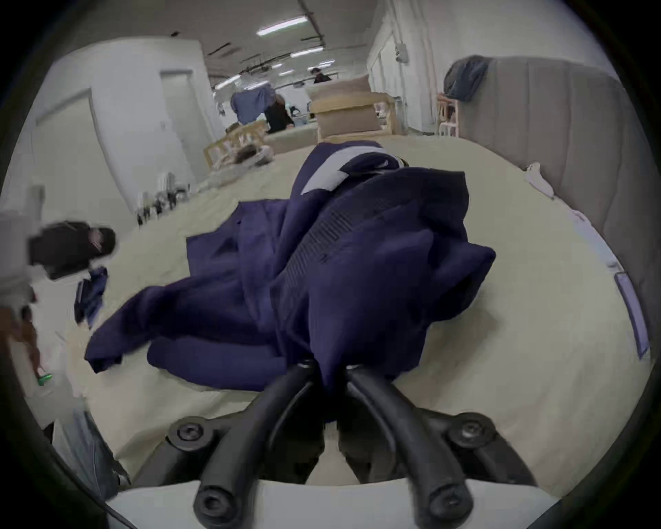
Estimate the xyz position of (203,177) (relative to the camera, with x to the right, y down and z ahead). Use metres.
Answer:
(-2.047, -1.414, 2.525)

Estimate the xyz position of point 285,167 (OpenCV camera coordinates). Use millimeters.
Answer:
(-145, -317, 574)

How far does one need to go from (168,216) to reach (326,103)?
1038 mm

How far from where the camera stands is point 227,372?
13.4cm

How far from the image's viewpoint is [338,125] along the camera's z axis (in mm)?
1054

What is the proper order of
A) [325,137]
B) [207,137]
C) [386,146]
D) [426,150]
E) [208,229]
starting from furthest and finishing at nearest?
[207,137] → [325,137] → [386,146] → [426,150] → [208,229]

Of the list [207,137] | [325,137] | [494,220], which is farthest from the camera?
[207,137]

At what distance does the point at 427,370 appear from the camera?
119mm

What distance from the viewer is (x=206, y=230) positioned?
361 millimetres

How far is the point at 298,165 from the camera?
1.850 feet

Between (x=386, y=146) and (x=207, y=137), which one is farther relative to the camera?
(x=207, y=137)

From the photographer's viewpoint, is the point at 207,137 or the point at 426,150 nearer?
the point at 426,150

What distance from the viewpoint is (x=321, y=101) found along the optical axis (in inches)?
35.66

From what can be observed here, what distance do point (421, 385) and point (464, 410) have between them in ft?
0.130

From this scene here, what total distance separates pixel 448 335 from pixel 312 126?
2.068 m

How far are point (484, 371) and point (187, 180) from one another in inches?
128.28

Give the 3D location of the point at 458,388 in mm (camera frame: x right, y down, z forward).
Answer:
(91, 88, 102)

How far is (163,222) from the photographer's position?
22.26 inches

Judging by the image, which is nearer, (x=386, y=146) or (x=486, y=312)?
(x=486, y=312)

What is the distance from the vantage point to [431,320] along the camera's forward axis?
136mm

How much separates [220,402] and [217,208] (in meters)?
0.471

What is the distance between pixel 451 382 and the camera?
107 millimetres

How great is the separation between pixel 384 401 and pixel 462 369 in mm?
97
